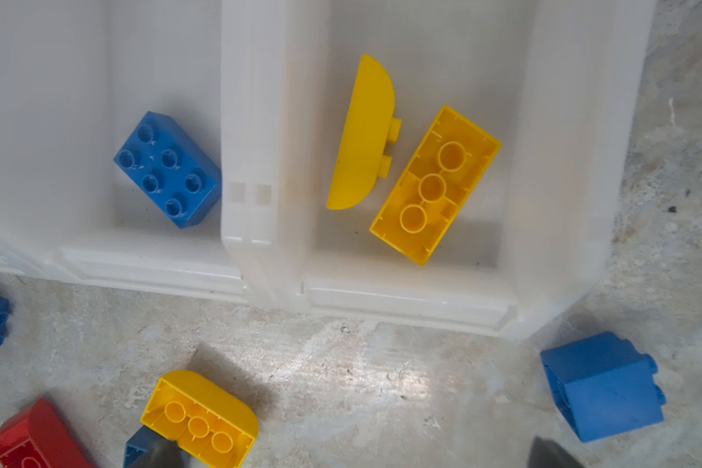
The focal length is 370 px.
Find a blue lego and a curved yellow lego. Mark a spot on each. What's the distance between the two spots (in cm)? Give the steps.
Blue lego: at (608, 397), depth ≈ 17.7 cm
Curved yellow lego: at (370, 130), depth ≈ 16.3 cm
Offset in the image plane ≈ 16.3 cm
Depth offset = 17.7 − 16.3 = 1.4 cm
Straight-line distance = √(offset in the image plane² + depth offset²) = √(16.3² + 1.4²) = 16.4 cm
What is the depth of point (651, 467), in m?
0.215
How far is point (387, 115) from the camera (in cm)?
16.1
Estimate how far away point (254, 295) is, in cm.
17.2
